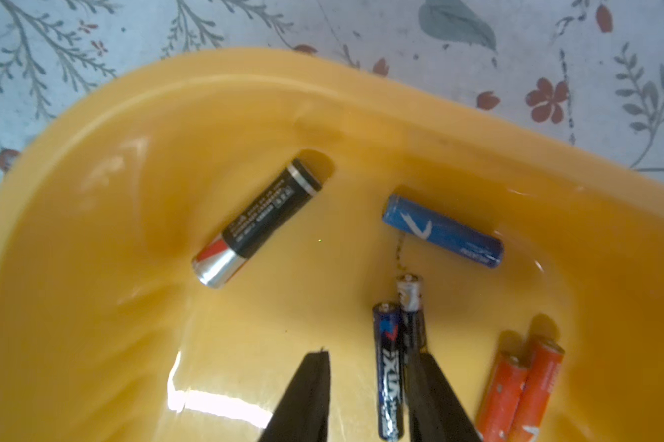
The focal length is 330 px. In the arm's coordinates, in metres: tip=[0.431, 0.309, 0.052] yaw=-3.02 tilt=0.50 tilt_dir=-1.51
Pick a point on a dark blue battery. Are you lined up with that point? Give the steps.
Dark blue battery: at (388, 371)
Where the gripper would land: (366, 330)
Error right in the picture ≈ 0.008 m
Error up in the picture ≈ -0.009 m
Picture right, in the arm's axes = (cos(yaw), sin(yaw)) = (cos(-3.02), sin(-3.02)) = (-0.993, -0.121)
Picture up, in the arm's axes = (-sin(yaw), cos(yaw)) = (0.121, -0.993)
Move = error right × picture right + error up × picture up = 0.008 × (-0.993, -0.121) + (-0.009) × (0.121, -0.993) = (-0.009, 0.008) m
Goal = tip + move = (0.431, 0.309) + (-0.009, 0.008) = (0.422, 0.317) m
Length of the move = √((-0.009)² + 0.008²) = 0.012 m
Lined up (within 0.02 m)? 0.012 < 0.02, so yes
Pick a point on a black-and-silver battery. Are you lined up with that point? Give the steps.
Black-and-silver battery: at (256, 222)
Where the gripper would land: (366, 330)
Error right in the picture ≈ -0.038 m
Error up in the picture ≈ 0.039 m
Picture right, in the arm's axes = (cos(yaw), sin(yaw)) = (cos(-3.02), sin(-3.02)) = (-0.993, -0.121)
Picture up, in the arm's axes = (-sin(yaw), cos(yaw)) = (0.121, -0.993)
Move = error right × picture right + error up × picture up = -0.038 × (-0.993, -0.121) + 0.039 × (0.121, -0.993) = (0.042, -0.034) m
Goal = tip + move = (0.431, 0.309) + (0.042, -0.034) = (0.473, 0.275) m
Length of the move = √(0.042² + (-0.034)²) = 0.054 m
Lined up (within 0.02 m)? 0.054 ≥ 0.02, so no
